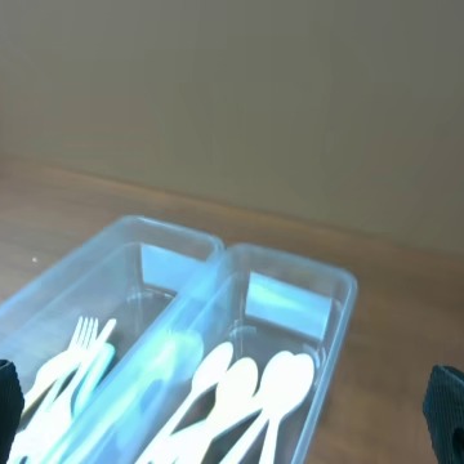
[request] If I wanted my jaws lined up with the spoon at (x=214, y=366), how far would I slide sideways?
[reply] 10 mm left.
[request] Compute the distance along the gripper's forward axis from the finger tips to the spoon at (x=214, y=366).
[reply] 240 mm.
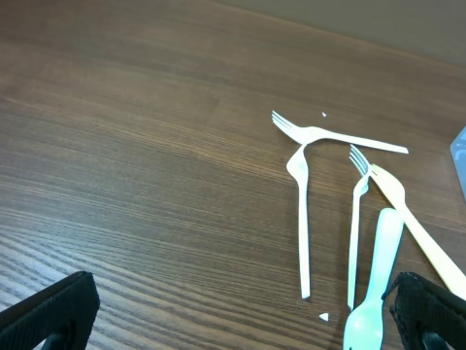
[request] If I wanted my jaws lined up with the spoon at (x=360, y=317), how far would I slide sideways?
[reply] 79 mm right.
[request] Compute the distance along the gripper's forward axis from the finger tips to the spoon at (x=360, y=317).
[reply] 84 mm.
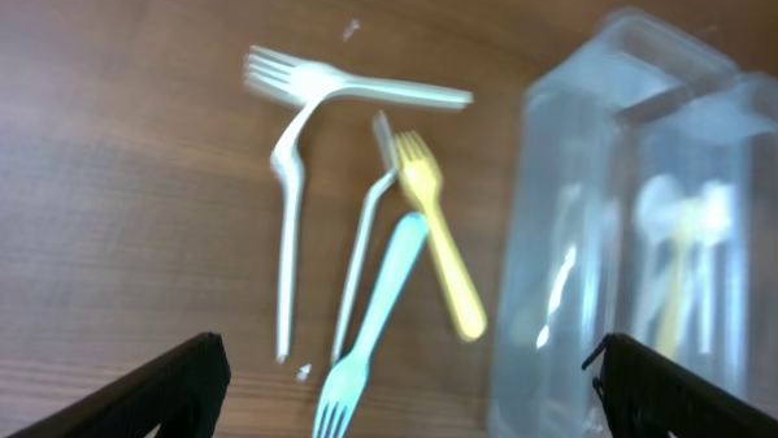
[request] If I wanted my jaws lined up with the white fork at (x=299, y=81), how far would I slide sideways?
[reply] 81 mm left.
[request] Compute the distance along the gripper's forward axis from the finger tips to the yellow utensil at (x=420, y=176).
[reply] 216 mm.
